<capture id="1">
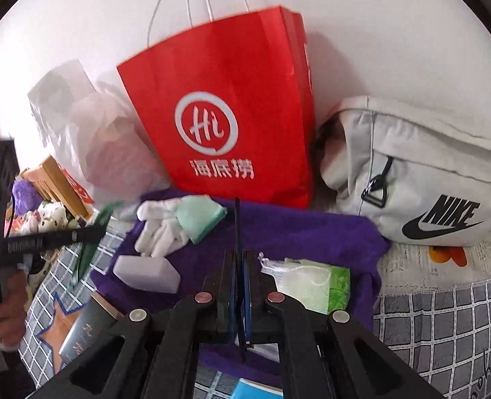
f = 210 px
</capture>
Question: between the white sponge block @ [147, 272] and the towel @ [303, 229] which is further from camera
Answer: The towel.

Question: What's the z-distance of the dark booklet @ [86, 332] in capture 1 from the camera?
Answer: About 6.1 in.

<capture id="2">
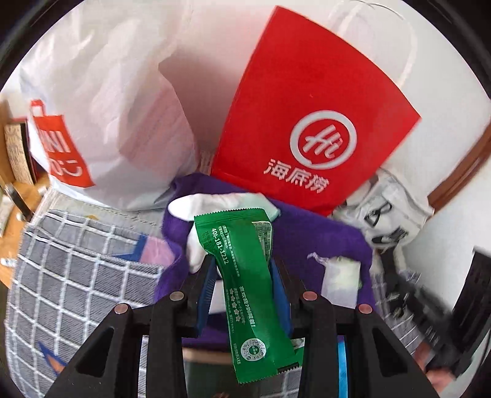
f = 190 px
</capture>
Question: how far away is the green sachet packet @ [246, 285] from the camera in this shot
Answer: About 4.3 in.

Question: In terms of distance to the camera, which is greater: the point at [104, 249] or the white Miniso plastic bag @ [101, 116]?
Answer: The point at [104, 249].

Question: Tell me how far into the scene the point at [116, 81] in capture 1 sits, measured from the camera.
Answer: About 13.6 in.

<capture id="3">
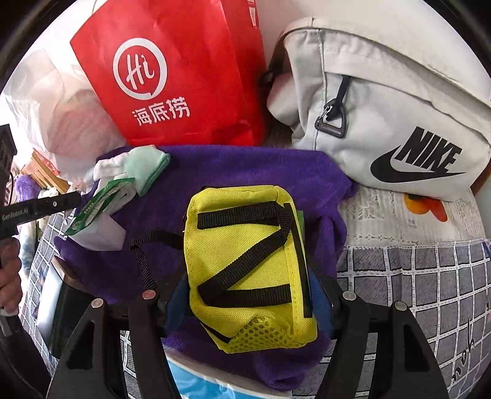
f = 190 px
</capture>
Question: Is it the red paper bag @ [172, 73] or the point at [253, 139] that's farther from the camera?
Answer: The point at [253, 139].

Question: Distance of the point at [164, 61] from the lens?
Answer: About 5.3 in.

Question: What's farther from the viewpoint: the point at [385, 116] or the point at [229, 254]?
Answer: The point at [385, 116].

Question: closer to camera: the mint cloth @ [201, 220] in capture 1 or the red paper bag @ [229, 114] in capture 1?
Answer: The red paper bag.

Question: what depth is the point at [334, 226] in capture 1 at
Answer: About 9.8 in.

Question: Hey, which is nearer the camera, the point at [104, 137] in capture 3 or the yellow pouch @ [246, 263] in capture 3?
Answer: The yellow pouch @ [246, 263] in capture 3.

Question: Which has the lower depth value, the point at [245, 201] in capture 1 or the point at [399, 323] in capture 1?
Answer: The point at [399, 323] in capture 1.

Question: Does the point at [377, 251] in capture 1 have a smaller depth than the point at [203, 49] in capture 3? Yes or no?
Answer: No.

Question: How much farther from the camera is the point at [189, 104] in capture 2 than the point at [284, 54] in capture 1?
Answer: 4.3 in.

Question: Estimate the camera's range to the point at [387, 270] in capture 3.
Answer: About 5.4 in.

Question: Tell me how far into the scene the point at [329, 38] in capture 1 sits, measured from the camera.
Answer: About 8.3 in.

